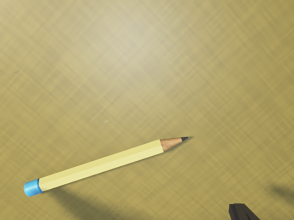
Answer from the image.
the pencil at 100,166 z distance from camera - 0.146 meters
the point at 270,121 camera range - 0.151 meters
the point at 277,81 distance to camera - 0.145 meters
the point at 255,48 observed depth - 0.140 meters
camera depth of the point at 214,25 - 0.136 meters
